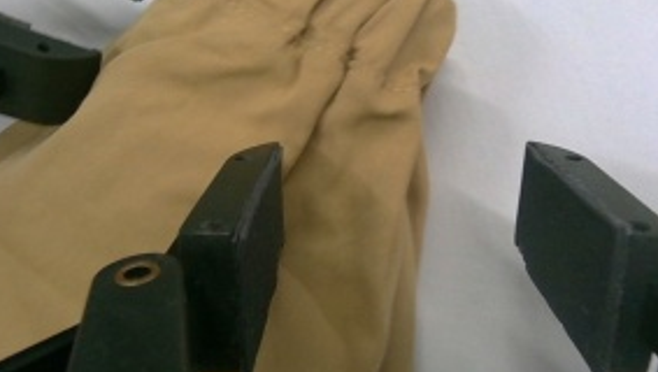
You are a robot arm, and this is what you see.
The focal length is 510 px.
Prompt: Out of the spot at (566, 335) and the spot at (554, 54), which is closer in?
Response: the spot at (566, 335)

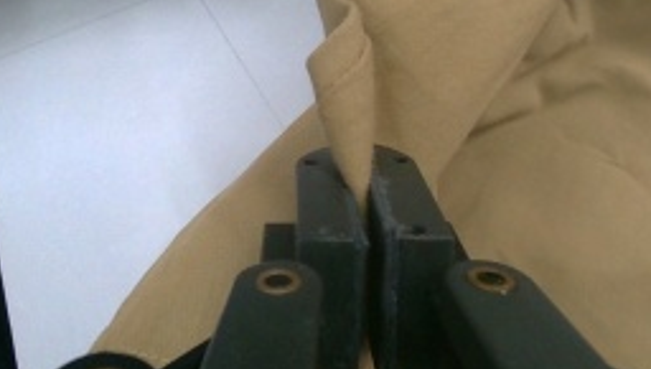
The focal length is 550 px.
Prompt: Out of the spot at (446, 92) and the spot at (649, 11), which is closer in?
Response: the spot at (446, 92)

